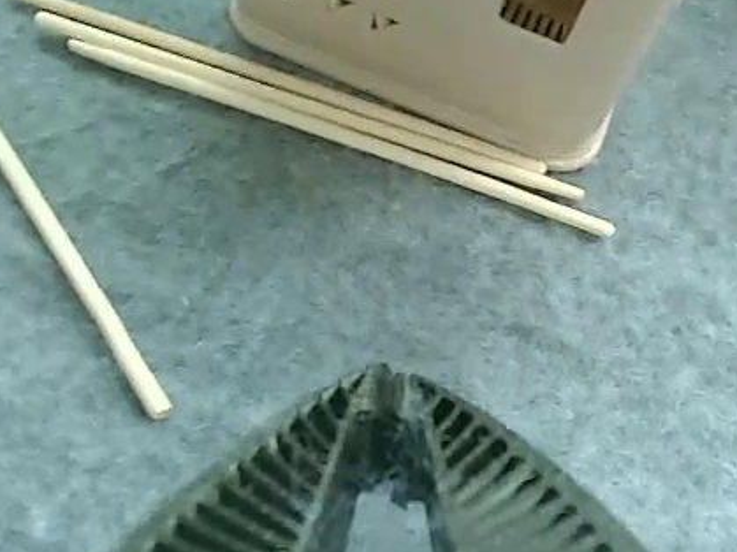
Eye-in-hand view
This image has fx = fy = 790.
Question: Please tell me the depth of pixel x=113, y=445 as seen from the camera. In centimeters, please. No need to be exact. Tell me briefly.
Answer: Pixel x=113, y=445 has a depth from the camera of 22 cm.

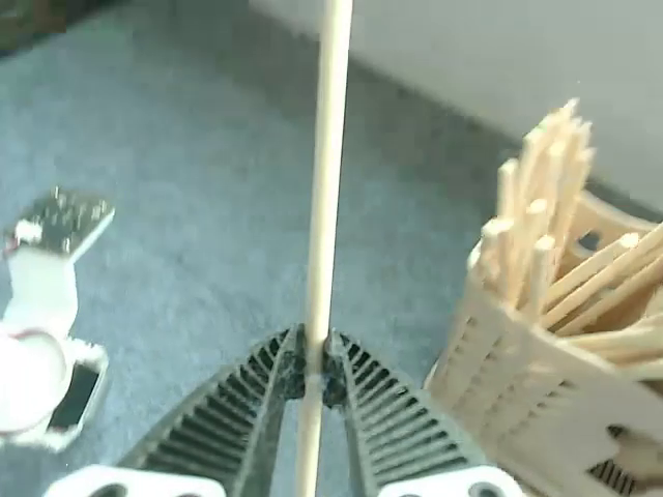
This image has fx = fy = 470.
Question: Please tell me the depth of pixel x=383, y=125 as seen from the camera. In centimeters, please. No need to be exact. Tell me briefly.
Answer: Pixel x=383, y=125 has a depth from the camera of 45 cm.

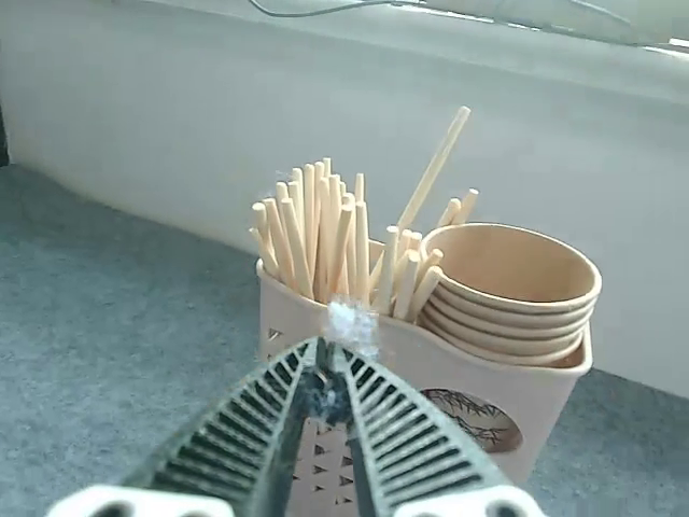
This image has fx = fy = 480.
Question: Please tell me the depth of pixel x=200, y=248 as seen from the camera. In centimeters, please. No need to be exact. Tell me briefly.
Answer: Pixel x=200, y=248 has a depth from the camera of 55 cm.

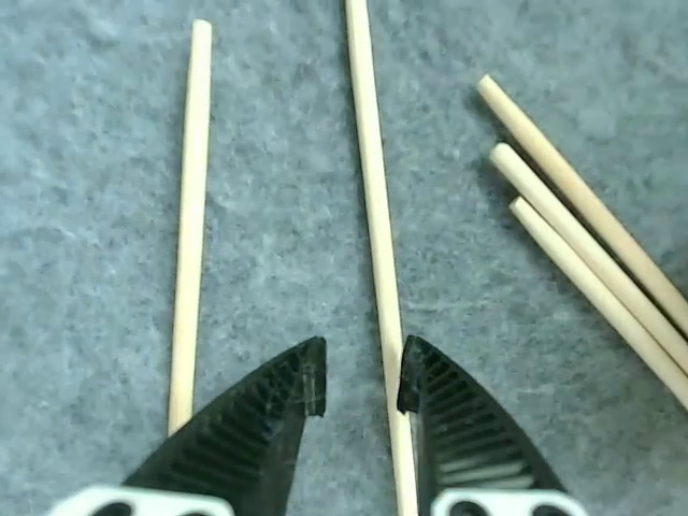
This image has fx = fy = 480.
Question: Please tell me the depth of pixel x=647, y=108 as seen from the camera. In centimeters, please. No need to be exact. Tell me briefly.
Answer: Pixel x=647, y=108 has a depth from the camera of 13 cm.

